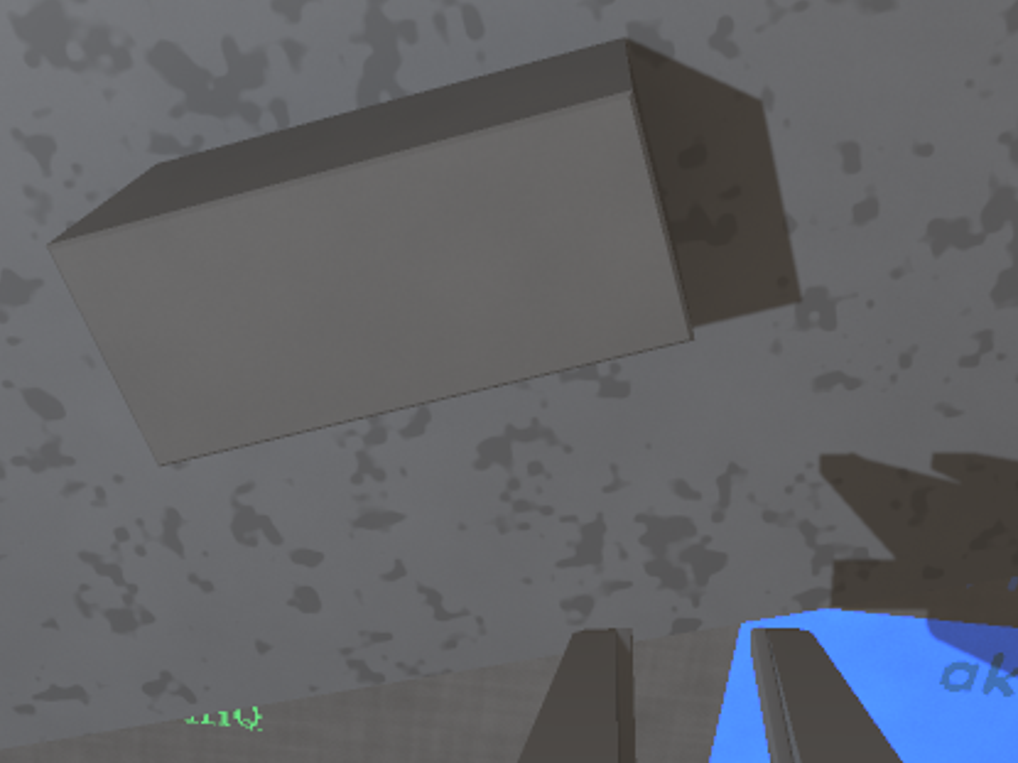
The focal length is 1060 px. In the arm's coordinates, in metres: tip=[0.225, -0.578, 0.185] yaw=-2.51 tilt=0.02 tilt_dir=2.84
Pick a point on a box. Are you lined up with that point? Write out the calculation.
Box: at (383, 258)
Where the gripper would land: (655, 347)
Offset right in the picture ~ -0.046 m
Offset up in the picture ~ 0.040 m
Picture right, in the arm's axes = (cos(yaw), sin(yaw)) = (cos(-2.51), sin(-2.51)) = (-0.807, -0.590)
Picture up, in the arm's axes = (-sin(yaw), cos(yaw)) = (0.590, -0.807)
Move = offset right * picture right + offset up * picture up = -0.046 * (-0.807, -0.590) + 0.040 * (0.590, -0.807) = (0.061, -0.005) m
Target = tip + move = (0.225, -0.578) + (0.061, -0.005) = (0.286, -0.583) m
Length of the move = sqrt(0.061**2 + (-0.005)**2) = 0.061 m
Lined up (within 0.02 m)? 0.061 >= 0.02, so no
